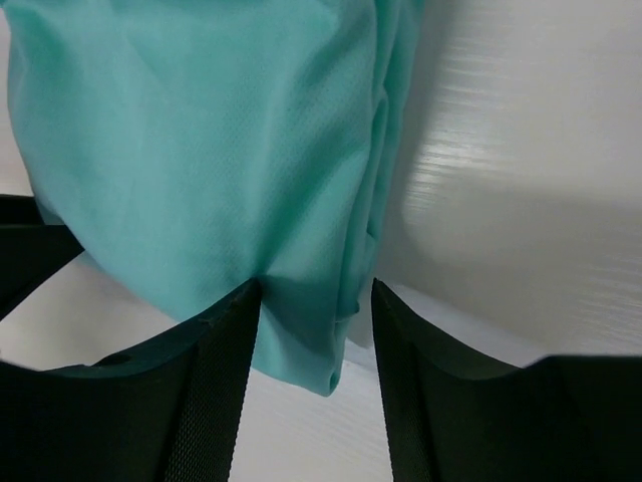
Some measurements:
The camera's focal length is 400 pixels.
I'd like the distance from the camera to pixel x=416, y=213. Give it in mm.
148 mm
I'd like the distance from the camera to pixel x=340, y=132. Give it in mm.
117 mm
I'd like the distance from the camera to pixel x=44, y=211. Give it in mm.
208 mm
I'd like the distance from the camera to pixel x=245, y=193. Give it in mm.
135 mm
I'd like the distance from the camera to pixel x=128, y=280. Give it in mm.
176 mm
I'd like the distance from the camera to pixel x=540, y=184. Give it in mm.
128 mm
